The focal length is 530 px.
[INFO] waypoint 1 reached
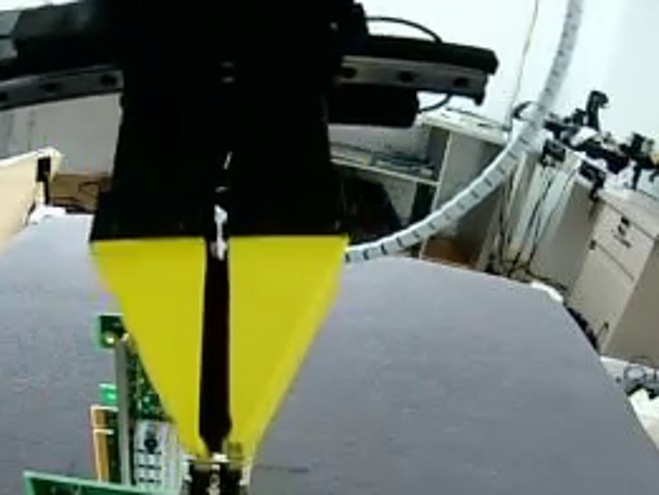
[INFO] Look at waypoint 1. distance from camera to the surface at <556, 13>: 2.67 m
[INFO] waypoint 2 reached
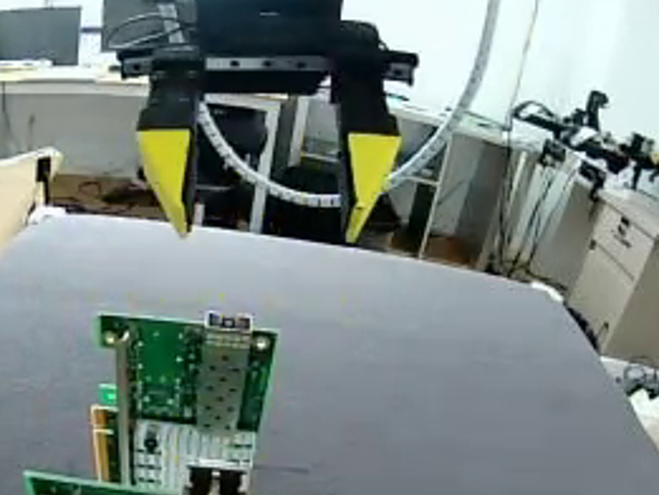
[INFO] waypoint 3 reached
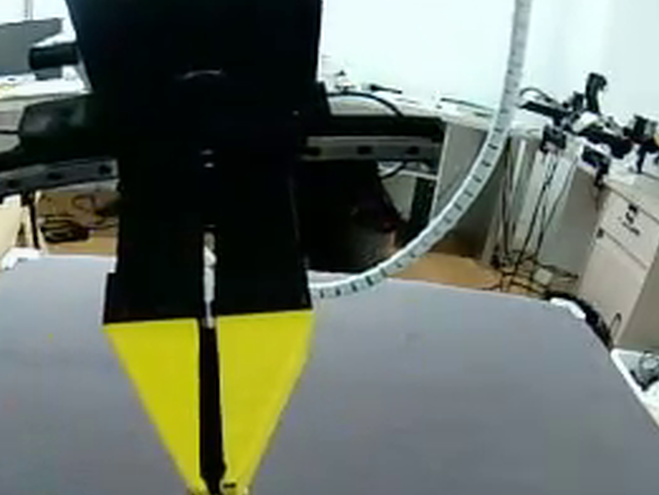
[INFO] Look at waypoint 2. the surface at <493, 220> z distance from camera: 2.82 m
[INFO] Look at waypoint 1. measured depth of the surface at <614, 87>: 2.60 m
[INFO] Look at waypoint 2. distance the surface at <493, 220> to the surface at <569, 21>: 1.30 m
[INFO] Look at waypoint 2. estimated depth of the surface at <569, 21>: 2.65 m
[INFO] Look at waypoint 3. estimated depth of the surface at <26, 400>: 0.34 m
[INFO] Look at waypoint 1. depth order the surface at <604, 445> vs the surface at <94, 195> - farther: The surface at <94, 195>
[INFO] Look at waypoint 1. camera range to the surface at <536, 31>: 2.73 m
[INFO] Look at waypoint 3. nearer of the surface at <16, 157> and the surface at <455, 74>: The surface at <16, 157>
